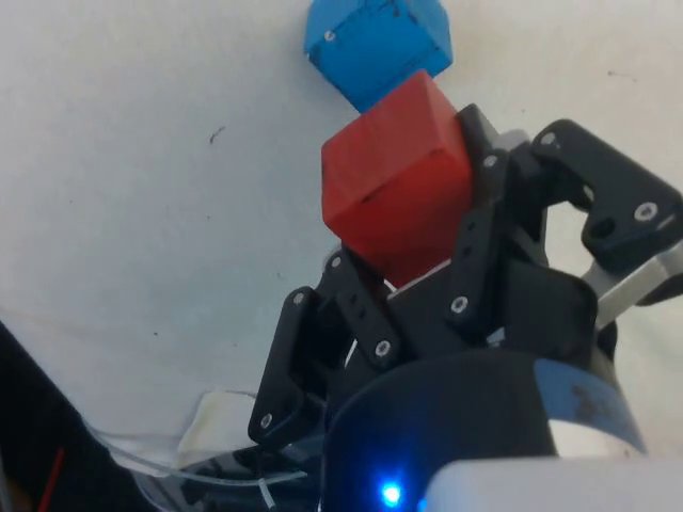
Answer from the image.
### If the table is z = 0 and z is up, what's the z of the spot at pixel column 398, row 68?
~2.0 inches

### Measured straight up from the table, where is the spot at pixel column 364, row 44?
~2.1 inches

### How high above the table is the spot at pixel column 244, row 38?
~0.0 inches

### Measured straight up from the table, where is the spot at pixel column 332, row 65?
~2.1 inches

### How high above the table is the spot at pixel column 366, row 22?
~2.1 inches

